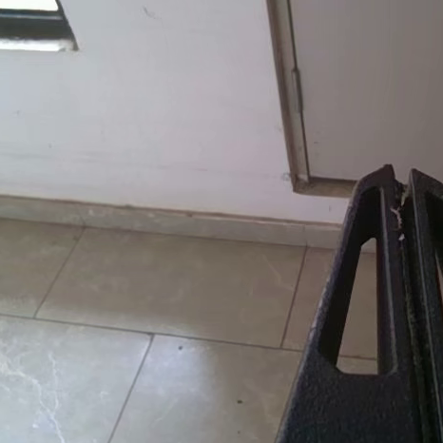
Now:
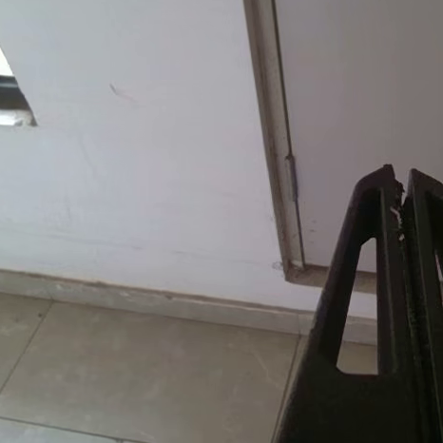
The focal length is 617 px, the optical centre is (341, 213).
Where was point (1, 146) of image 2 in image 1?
[46, 74]
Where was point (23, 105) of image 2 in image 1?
[67, 34]
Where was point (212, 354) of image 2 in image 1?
[229, 264]
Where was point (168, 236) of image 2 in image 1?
[190, 153]
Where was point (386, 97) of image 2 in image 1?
[375, 9]
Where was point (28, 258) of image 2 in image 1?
[64, 184]
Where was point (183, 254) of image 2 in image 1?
[203, 171]
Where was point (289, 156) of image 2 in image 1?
[295, 70]
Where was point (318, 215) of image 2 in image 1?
[321, 127]
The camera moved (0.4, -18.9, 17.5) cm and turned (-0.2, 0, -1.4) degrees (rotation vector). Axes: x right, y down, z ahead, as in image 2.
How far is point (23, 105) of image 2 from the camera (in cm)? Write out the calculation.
In image 1: (67, 34)
Lens distortion: small
With the camera's turn undone = (67, 34) rotated by (0.2, 0, 1.4) degrees = (71, 25)
Disparity in y = 25 − 105 = -80 px
Pixels from centre = 25 − 213 = -188 px
Depth = (focal length × move down − pixels from centre × move ahead) / disparity = (617 × (-18.9) − (-188) × 17.5) / (-80) = (-11661.3 − (-3290)) / (-80) = -8371.3 / (-80) = 104.6 cm
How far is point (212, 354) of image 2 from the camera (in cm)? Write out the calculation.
In image 1: (229, 264)
Lens distortion: small
With the camera's turn undone = (229, 264) rotated by (0.2, 0, 1.4) degrees = (228, 259)
Disparity in y = 259 − 354 = -95 px
Pixels from centre = 259 − 213 = 46 px
Depth = (focal length × move down − pixels from centre × move ahead) / disparity = (617 × (-18.9) − 46 × 17.5) / (-95) = (-11661.3 − 805) / (-95) = -12466.3 / (-95) = 131.2 cm
